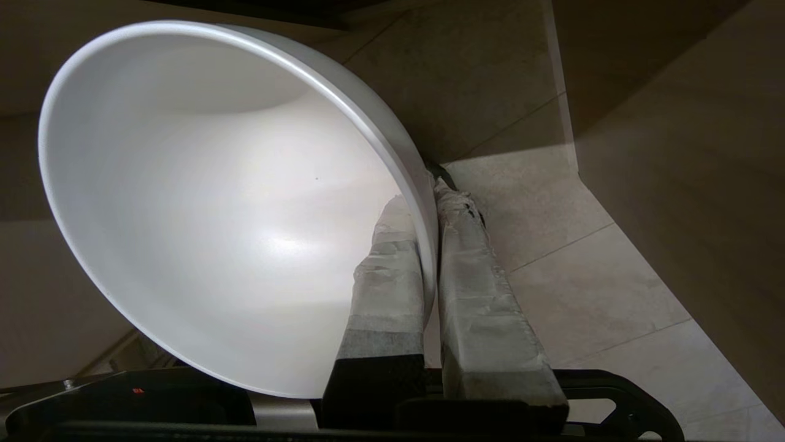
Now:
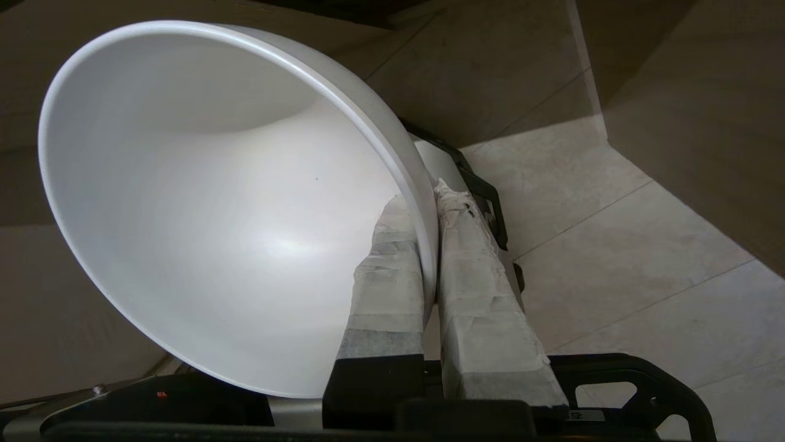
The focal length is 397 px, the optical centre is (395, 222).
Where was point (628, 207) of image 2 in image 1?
[596, 245]
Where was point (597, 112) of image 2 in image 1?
[569, 141]
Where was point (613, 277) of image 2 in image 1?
[575, 315]
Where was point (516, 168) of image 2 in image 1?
[479, 193]
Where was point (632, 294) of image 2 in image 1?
[593, 335]
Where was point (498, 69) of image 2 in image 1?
[465, 84]
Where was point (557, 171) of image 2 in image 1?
[523, 200]
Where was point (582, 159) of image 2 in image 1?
[551, 190]
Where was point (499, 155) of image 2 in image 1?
[462, 177]
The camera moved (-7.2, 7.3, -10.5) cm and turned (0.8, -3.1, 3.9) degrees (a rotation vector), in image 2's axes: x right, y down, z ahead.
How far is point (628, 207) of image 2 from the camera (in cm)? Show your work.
Same point in image 1: (596, 245)
Lens distortion: small
Without the rotation = (596, 245) rotated by (-0.8, 3.1, -3.9) degrees = (625, 236)
Disparity in y = 236 - 207 = 29 px
Pixels from centre = 236 - 222 = 14 px
Depth = (focal length * move down - pixels from centre * move ahead) / disparity = (397 * 7.3 - 14 * (-10.5)) / 29 = (2898.1 - (-147)) / 29 = 3045.1 / 29 = 105.0 cm
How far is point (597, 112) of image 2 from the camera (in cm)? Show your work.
Same point in image 1: (569, 141)
Lens distortion: small
Without the rotation = (569, 141) rotated by (-0.8, 3.1, -3.9) degrees = (589, 132)
Disparity in y = 132 - 112 = 20 px
Pixels from centre = 132 - 222 = -90 px
Depth = (focal length * move down - pixels from centre * move ahead) / disparity = (397 * 7.3 - (-90) * (-10.5)) / 20 = (2898.1 - 945) / 20 = 1953.1 / 20 = 97.7 cm
